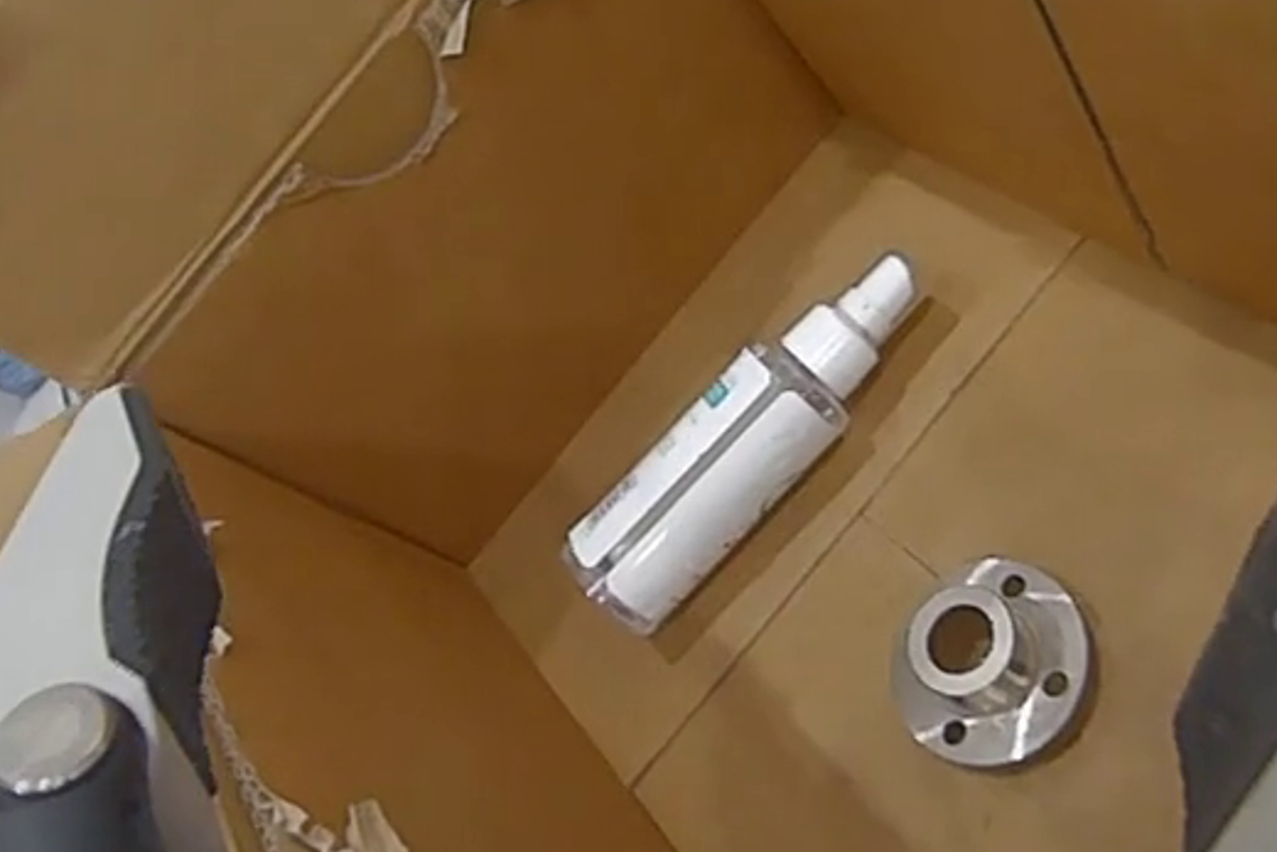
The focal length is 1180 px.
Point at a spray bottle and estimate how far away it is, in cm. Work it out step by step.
Position in the image: (735, 448)
Edge pixels: (594, 602), (913, 268)
Size in the image = √((913 - 594)² + (602 - 268)²) = 462 px
Physical size ≈ 13.8 cm
Distance from the camera = focal length × physical size / size in the image = 1180 × 13.8 / 462 = 35.2 cm
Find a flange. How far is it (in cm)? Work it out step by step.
Position in the image: (990, 664)
Edge pixels: (964, 766), (1030, 566)
Size in the image = √((1030 - 964)² + (766 - 566)²) = 211 px
Physical size ≈ 5.5 cm
Distance from the camera = focal length × physical size / size in the image = 1180 × 5.5 / 211 = 30.8 cm
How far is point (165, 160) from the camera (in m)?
0.31
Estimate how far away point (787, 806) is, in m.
0.33
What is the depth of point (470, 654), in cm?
36.4
